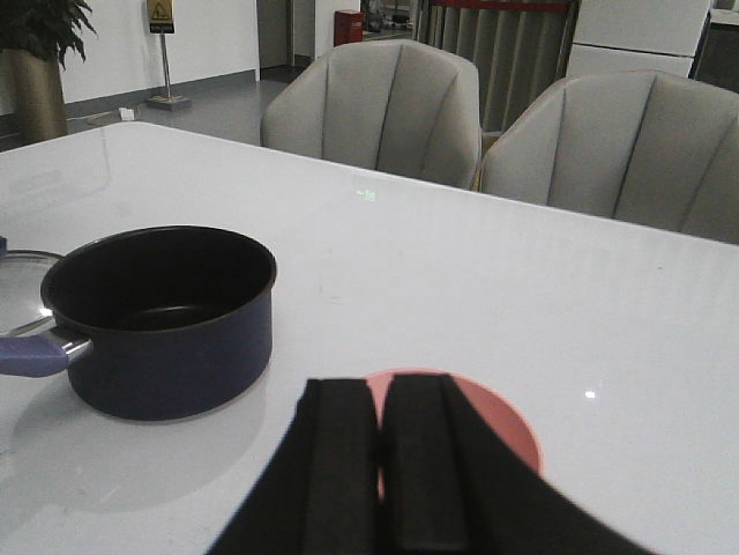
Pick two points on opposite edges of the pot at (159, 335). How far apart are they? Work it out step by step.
True size ≈ 15.1 cm
Edges: (54, 317), (270, 328)
Size in pixels = √((270 − 54)² + (328 − 317)²) = 216 px
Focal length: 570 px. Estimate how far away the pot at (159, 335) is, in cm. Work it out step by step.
Depth = focal length × true size ÷ size in pixels = 570 × 15.1 ÷ 216 = 39.8 cm
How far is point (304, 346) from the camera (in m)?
0.51
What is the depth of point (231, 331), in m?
0.41
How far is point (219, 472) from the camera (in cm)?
38.7
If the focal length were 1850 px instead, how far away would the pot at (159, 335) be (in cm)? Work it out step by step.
Depth = focal length × true size ÷ size in pixels = 1850 × 15.1 ÷ 216 = 129.3 cm
